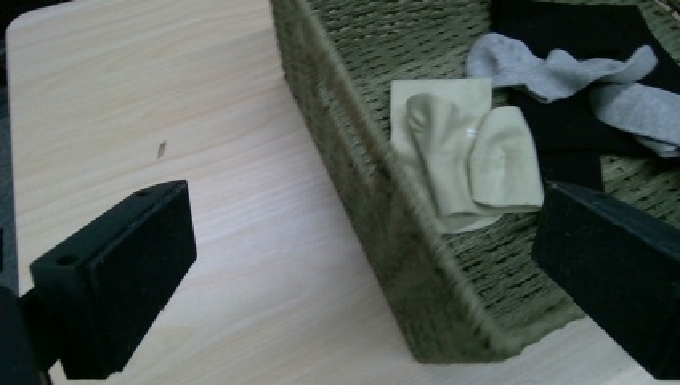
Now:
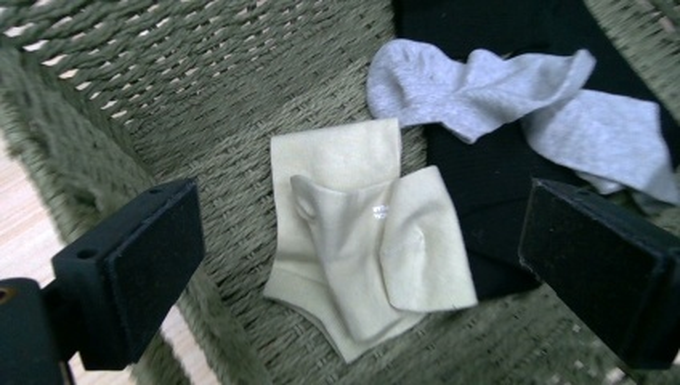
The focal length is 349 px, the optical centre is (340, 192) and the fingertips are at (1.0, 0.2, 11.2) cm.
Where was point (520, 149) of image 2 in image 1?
[588, 117]
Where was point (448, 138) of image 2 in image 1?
[528, 100]
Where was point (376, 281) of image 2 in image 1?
[463, 180]
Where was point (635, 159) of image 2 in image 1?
out of view
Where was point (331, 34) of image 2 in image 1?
[441, 29]
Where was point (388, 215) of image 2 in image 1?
[478, 136]
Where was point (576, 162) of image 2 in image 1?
[638, 128]
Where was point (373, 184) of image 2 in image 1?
[468, 113]
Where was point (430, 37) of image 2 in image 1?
[520, 37]
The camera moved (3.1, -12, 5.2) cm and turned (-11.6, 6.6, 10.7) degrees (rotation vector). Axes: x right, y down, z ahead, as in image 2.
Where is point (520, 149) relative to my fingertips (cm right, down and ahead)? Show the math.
Match in image 1: (588, 117)
Lens distortion: small
Corrected for the turn = (588, 117) rotated by (11.6, -6.6, -10.7) degrees = (524, 5)
Parallax in y = 5 − 149 = -144 px
Pixels from centre = 5 − 192 = -187 px
Depth = (focal length × move down − pixels from centre × move ahead) / parallax = (349 × (-12) − (-187) × 5.2) / (-144) = (-4188 − (-972.4)) / (-144) = -3215.6 / (-144) = 22.3 cm
Right of the camera = (x − centre x) × depth / focal length = (520 − 340) × 22.3 / 349 = 11.5 cm
Down from the camera = (y − centre y) × depth / focal length = (149 − 192) × 22.3 / 349 = -2.7 cm
From the fingertips = (right, down, depth) − fingertips = (11.5, -2.7, 22.3) − (1.0, 0.2, 11.2) = (10.5, -2.9, 11.1) cm
If I closed now, would that point be between the fingertips? no
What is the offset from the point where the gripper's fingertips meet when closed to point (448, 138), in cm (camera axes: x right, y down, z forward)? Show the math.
Match in image 1: (528, 100)
Lens distortion: small
Corrected for the turn = (528, 100) rotated by (11.6, -6.6, -10.7) degrees = (465, -5)
Parallax in y = -5 − 138 = -143 px
Pixels from centre = -5 − 192 = -197 px
Depth = (focal length × move down − pixels from centre × move ahead) / parallax = (349 × (-12) − (-197) × 5.2) / (-143) = (-4188 − (-1024.4)) / (-143) = -3163.6 / (-143) = 22.1 cm
Right of the camera = (x − centre x) × depth / focal length = (448 − 340) × 22.1 / 349 = 6.8 cm
Down from the camera = (y − centre y) × depth / focal length = (138 − 192) × 22.1 / 349 = -3.4 cm
From the fingertips = (right, down, depth) − fingertips = (6.8, -3.4, 22.1) − (1.0, 0.2, 11.2) = (5.8, -3.6, 10.9) cm
If I closed now, would that point be between the fingertips? no
